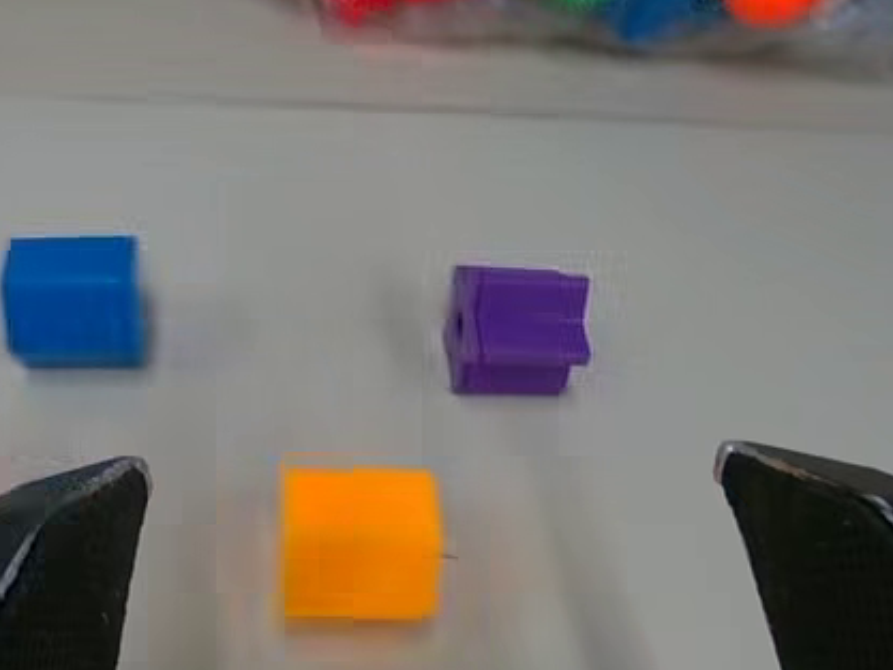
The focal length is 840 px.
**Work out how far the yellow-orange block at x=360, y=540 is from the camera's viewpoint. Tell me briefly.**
Approximately 160 mm.

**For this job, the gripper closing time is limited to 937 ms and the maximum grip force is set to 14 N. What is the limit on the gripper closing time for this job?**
937 ms

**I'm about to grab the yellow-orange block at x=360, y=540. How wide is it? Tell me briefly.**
Somewhere near 31 mm.

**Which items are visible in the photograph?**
The photograph shows a blue block, a purple star-shaped piece, an orange block, two dark gripper fingers, and some blurred colourful items at the top, all against a pale surface.

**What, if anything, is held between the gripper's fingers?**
Nothing

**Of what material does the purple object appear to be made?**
The purple object appears to be made of plastic.

